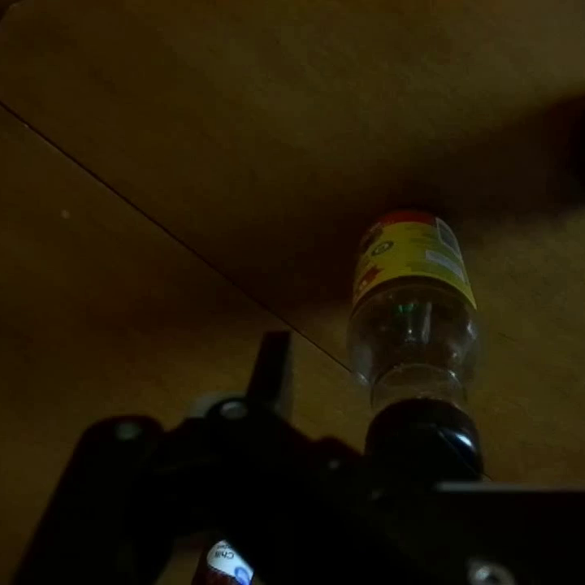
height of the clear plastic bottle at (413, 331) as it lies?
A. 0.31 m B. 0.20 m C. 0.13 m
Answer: B
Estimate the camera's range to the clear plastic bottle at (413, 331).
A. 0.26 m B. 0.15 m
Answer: A
